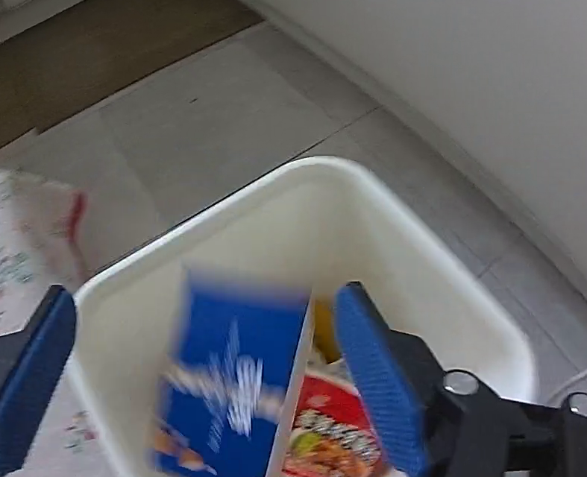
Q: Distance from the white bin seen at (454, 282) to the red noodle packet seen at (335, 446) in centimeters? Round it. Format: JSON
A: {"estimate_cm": 16}
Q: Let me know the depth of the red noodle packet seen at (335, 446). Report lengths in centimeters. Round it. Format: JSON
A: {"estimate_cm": 33}
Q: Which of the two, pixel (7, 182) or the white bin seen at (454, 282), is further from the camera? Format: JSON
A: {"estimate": "pixel (7, 182)"}
